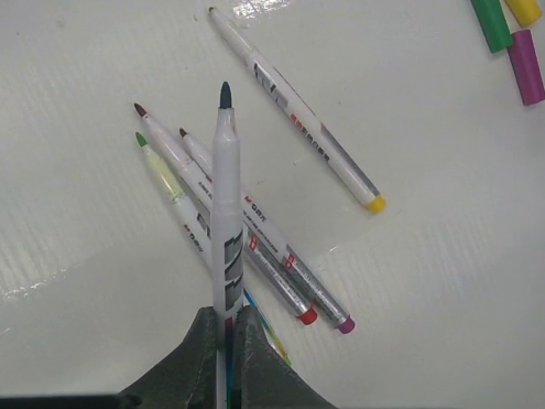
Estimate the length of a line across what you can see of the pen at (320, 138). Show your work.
Real size ≈ 12.8 cm
Endpoints: (211, 8), (380, 210)
Apparent size = √((380 − 211)² + (210 − 8)²) = 263 px
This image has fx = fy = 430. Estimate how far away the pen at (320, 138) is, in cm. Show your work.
Depth = focal length × real size ÷ apparent size = 430 × 12.8 ÷ 263 = 20.9 cm
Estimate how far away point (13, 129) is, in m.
0.18
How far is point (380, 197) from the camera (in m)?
0.22
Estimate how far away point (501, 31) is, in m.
0.23
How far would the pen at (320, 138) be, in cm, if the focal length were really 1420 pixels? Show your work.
Depth = focal length × real size ÷ apparent size = 1420 × 12.8 ÷ 263 = 69.1 cm
